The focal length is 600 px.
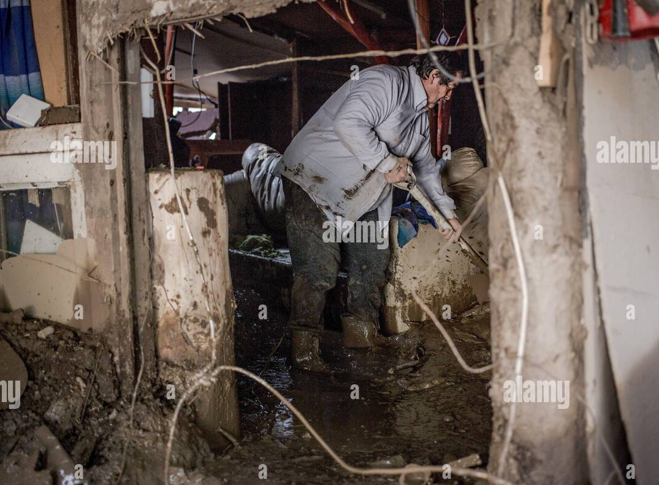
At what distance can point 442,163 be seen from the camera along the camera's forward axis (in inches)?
200

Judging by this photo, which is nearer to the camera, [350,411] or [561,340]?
[561,340]

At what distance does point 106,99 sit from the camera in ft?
11.2

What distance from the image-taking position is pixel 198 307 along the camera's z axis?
131 inches

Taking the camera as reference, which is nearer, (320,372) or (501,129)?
(501,129)

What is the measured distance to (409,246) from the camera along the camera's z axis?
5016 millimetres

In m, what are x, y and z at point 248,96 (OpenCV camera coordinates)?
(-1.09, -1.98, 8.23)

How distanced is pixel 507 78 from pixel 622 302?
1.02 meters

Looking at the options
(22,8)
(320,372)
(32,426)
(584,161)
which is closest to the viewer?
(584,161)

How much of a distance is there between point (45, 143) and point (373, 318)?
2.68 meters

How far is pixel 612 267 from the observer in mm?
2356

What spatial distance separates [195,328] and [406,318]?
2.24 m

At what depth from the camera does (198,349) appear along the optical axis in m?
3.35

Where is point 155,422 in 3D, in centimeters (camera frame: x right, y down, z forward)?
(-93, 96, 319)

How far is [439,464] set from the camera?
313 cm

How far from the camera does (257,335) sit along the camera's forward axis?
18.1 ft

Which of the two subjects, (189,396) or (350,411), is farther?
(350,411)

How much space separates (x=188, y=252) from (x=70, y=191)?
882mm

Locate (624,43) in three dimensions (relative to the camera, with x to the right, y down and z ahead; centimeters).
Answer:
(128, -86, 256)

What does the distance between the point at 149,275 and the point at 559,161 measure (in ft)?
7.50

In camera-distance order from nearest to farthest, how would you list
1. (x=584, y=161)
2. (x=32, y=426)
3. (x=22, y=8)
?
(x=584, y=161) < (x=32, y=426) < (x=22, y=8)

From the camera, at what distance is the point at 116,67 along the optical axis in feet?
11.2

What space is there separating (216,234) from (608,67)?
2131 mm
